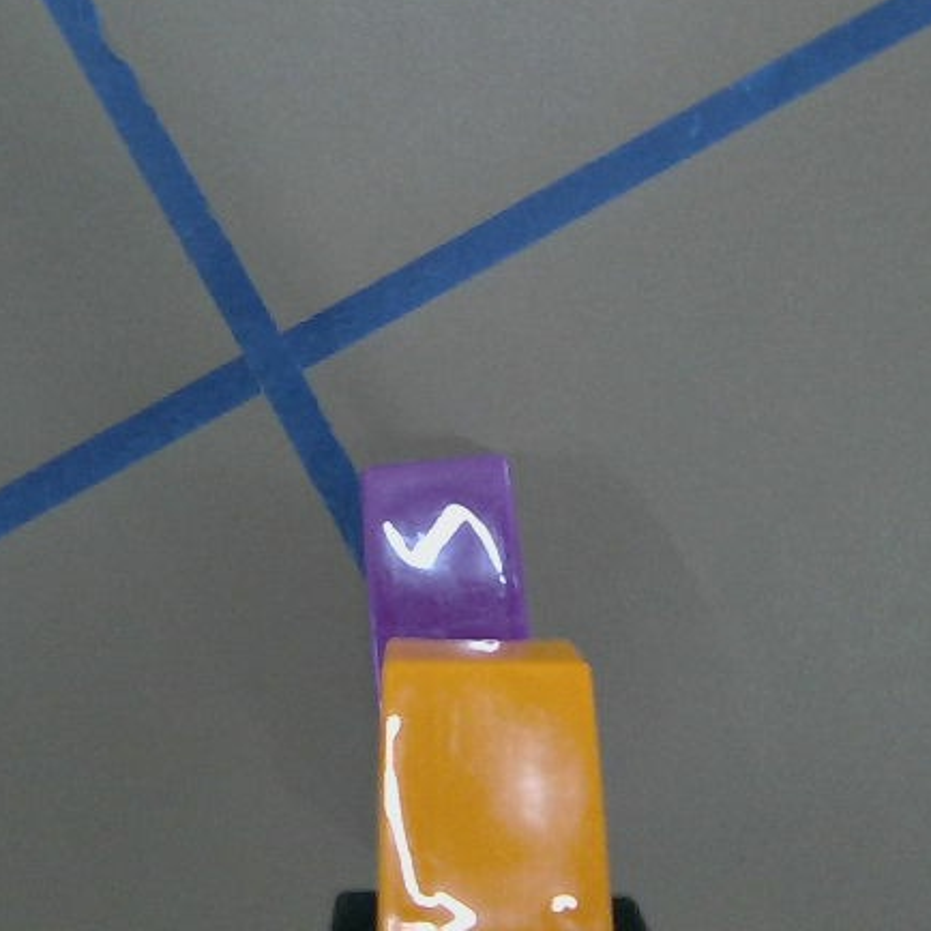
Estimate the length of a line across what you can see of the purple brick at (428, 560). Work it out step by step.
Real span ≈ 3.2 cm
Opposite edges: (365, 567), (521, 550)
Apparent span = √((521 − 365)² + (567 − 550)²) = 157 px
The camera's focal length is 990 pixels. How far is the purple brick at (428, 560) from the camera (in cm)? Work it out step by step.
Depth = focal length × real span ÷ apparent span = 990 × 3.2 ÷ 157 = 20.2 cm
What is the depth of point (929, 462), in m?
0.221
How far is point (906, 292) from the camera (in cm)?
22.2
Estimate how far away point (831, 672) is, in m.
0.221
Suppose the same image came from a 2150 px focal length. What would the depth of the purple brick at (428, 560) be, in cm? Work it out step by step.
Depth = focal length × real span ÷ apparent span = 2150 × 3.2 ÷ 157 = 43.8 cm
